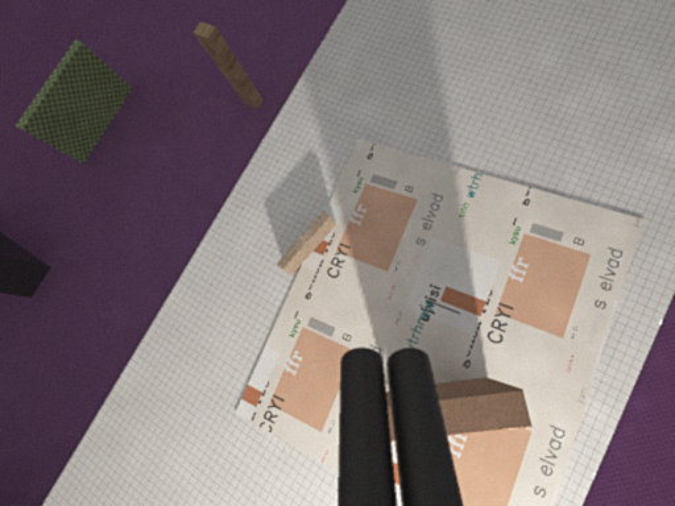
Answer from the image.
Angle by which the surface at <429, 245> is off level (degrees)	0°
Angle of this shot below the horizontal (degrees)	71°
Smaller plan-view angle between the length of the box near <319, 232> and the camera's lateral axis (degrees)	48°
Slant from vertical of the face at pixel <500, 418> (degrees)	90°
